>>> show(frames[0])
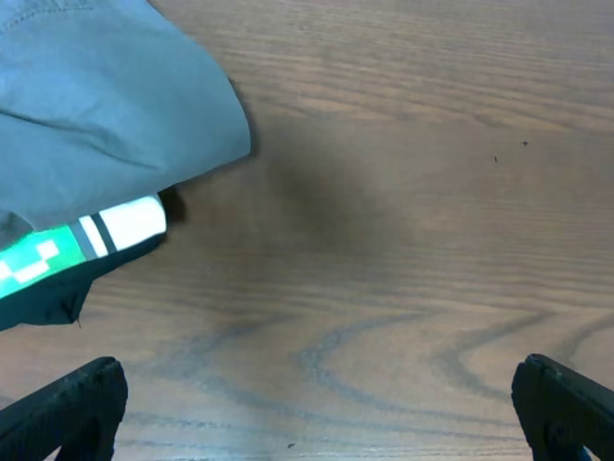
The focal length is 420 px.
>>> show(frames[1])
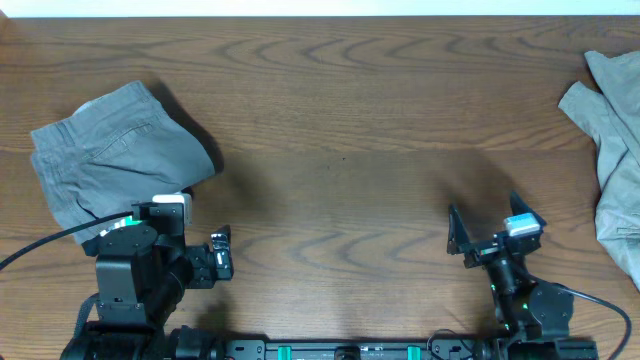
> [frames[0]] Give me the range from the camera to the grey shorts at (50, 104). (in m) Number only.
0.237
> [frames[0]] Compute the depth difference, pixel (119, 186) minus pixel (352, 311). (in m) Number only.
-0.087
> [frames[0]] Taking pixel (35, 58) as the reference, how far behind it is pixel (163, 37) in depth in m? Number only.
0.044
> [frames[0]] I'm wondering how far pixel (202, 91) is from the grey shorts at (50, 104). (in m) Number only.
0.088
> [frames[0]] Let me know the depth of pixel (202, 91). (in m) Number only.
0.277
